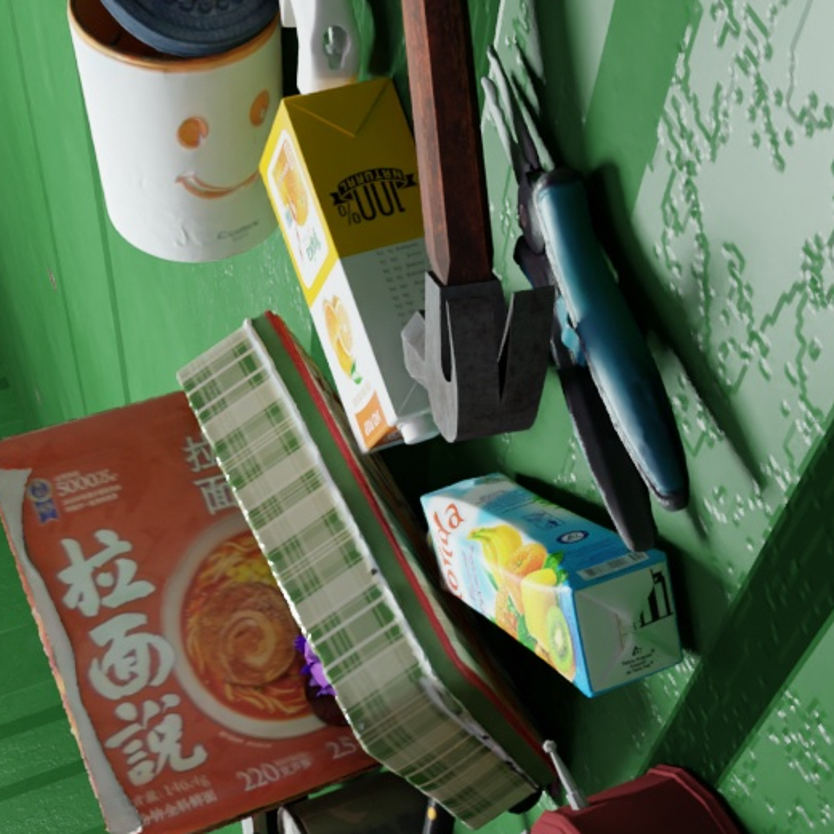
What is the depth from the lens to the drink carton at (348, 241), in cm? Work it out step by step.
Edge pixels: (322, 91), (403, 443)
True span across the view ≈ 13.0 cm
Apparent span = √((403 − 322)² + (443 − 91)²) = 361 px
Focal length ≈ 1470 px
Distance = focal length × true span / apparent span = 1470 × 13.0 / 361 = 52.9 cm
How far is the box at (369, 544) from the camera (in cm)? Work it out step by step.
Edge pixels: (212, 344), (496, 818)
True span across the view ≈ 22.0 cm
Apparent span = √((496 − 212)² + (818 − 344)²) = 553 px
Distance = focal length × true span / apparent span = 1470 × 22.0 / 553 = 58.5 cm
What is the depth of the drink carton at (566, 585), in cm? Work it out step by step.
Edge pixels: (441, 487), (674, 666)
True span across the view ≈ 9.5 cm
Apparent span = √((674 − 441)² + (666 − 487)²) = 294 px
Distance = focal length × true span / apparent span = 1470 × 9.5 / 294 = 47.5 cm
